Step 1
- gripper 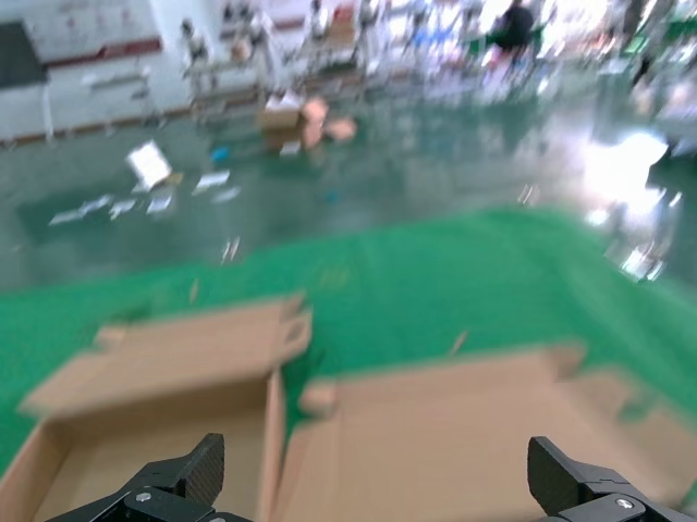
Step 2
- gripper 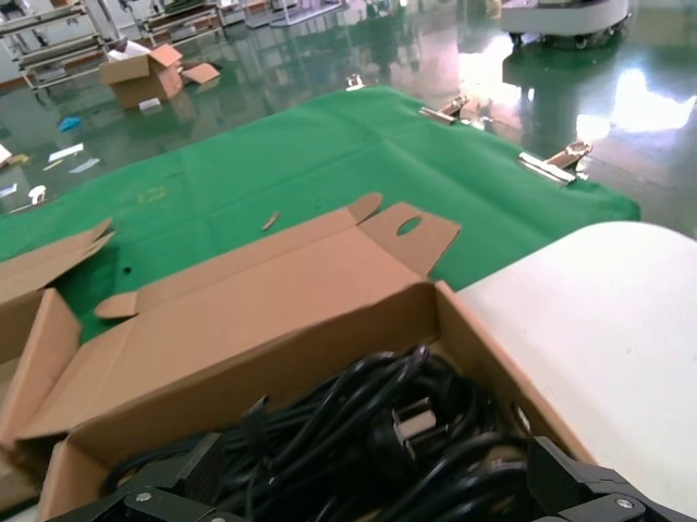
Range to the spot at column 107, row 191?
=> ~0.68m
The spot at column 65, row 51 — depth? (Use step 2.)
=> ~5.49m
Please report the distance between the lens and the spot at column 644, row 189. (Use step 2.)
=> ~1.67m
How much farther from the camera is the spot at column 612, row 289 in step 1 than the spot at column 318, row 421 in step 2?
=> 0.34m
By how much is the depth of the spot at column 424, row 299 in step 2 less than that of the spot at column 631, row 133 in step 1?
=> 3.39m
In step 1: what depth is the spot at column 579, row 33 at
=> ~5.97m
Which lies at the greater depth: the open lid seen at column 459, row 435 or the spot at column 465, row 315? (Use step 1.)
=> the spot at column 465, row 315
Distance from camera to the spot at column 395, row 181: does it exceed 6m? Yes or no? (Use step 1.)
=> no
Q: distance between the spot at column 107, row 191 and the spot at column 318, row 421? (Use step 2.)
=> ~0.62m
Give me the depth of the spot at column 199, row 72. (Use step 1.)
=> ~6.47m
